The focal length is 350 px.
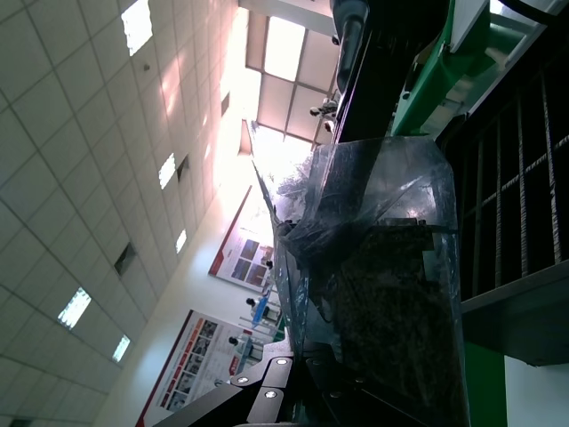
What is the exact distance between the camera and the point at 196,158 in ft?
25.032

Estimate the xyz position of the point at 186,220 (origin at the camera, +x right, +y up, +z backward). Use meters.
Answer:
(-2.279, -0.194, -8.298)

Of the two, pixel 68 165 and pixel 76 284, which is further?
pixel 76 284

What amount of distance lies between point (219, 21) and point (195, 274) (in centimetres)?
560.2

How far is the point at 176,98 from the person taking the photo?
5906 millimetres

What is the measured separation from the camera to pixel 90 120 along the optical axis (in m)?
4.078

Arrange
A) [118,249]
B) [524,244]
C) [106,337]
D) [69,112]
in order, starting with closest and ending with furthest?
[524,244] < [69,112] < [118,249] < [106,337]

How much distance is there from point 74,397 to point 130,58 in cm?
552.5

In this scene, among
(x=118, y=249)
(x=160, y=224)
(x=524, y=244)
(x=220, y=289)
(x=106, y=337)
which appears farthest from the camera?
(x=220, y=289)

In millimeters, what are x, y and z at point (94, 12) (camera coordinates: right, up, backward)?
(-1954, 2074, -3595)

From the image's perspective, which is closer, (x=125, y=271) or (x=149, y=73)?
(x=149, y=73)

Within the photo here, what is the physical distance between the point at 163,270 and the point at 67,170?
14.175 ft

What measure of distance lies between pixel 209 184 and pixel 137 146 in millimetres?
3802

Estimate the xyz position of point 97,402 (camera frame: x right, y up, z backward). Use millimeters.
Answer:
(-3630, -3741, -6775)

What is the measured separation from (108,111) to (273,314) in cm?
468.4

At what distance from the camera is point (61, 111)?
361.4cm

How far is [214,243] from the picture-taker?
901.0 centimetres

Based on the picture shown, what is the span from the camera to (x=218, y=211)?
949.1 cm

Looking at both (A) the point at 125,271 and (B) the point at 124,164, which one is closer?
(B) the point at 124,164

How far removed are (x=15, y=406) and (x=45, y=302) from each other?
58.05 inches

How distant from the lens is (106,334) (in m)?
6.241

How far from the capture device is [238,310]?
26.762 ft

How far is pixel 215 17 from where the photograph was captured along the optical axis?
630.3cm
